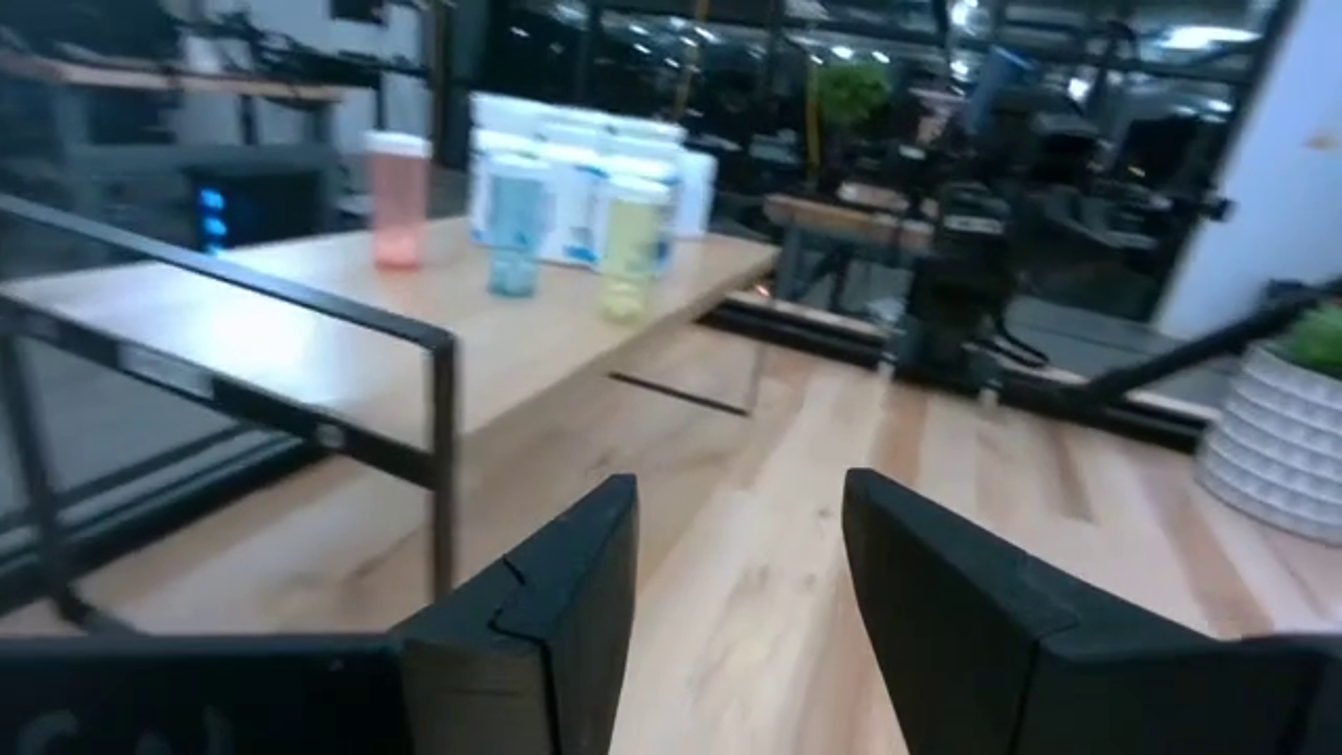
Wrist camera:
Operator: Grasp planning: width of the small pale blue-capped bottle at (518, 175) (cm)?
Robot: 3
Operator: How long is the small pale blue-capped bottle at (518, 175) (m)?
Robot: 0.06
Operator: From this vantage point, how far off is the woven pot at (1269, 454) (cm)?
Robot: 54
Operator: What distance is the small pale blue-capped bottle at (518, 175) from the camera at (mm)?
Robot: 301
